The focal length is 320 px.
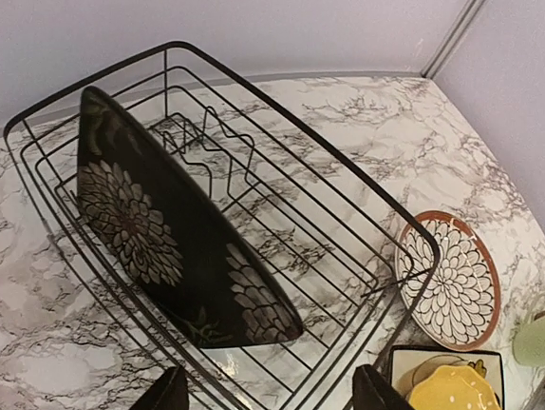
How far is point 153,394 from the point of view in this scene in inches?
2.82

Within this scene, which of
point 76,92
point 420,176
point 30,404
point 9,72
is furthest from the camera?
point 420,176

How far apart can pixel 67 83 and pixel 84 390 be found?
0.420 metres

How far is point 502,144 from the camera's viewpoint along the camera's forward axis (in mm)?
657

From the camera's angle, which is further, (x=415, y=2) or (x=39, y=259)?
(x=415, y=2)

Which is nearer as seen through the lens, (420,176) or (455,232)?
(455,232)

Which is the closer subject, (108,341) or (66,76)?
(108,341)

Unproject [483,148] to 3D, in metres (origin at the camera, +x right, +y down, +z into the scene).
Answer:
(0.508, -0.138, 0.652)

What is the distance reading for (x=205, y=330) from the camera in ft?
0.836

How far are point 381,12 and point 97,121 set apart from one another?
0.600 meters

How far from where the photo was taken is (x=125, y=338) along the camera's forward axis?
281mm

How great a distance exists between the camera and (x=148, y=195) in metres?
0.196

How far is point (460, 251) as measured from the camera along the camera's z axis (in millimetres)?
437

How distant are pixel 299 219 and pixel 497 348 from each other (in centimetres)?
37.3

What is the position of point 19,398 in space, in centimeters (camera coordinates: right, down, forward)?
(-25.6, 19.2, 21.2)

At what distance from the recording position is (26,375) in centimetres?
22.6

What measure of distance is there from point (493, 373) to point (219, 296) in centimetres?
40.9

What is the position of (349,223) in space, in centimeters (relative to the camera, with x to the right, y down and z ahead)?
(10.5, 2.4, 42.6)

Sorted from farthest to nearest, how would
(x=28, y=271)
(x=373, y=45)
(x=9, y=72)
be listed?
(x=373, y=45) → (x=9, y=72) → (x=28, y=271)

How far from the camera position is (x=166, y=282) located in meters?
0.250

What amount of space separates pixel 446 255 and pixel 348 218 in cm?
16.8

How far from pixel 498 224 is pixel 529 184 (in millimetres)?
220

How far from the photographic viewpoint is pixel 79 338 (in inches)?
10.47
